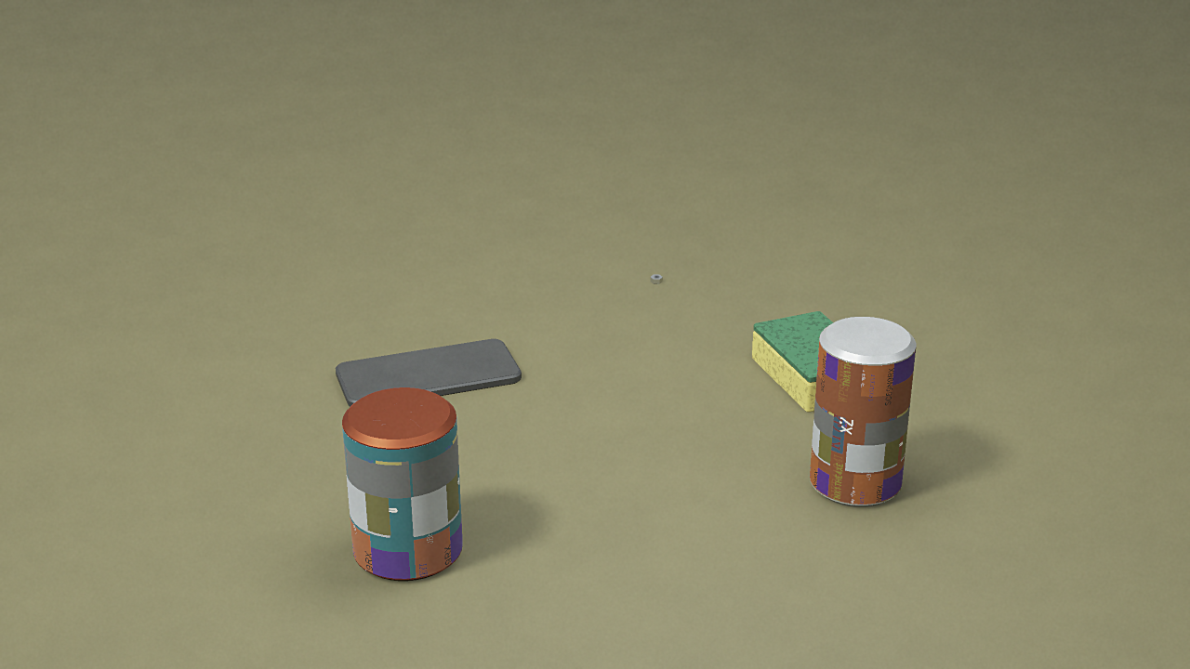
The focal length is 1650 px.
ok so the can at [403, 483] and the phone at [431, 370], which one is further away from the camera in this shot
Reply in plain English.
It would be the phone.

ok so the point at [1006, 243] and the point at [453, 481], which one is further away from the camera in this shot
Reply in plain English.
It would be the point at [1006, 243].

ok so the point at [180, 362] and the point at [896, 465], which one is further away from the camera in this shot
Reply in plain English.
It would be the point at [180, 362].

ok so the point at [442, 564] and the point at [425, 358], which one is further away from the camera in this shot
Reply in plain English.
It would be the point at [425, 358].

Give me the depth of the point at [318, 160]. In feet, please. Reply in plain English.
Depth: 5.7 feet.

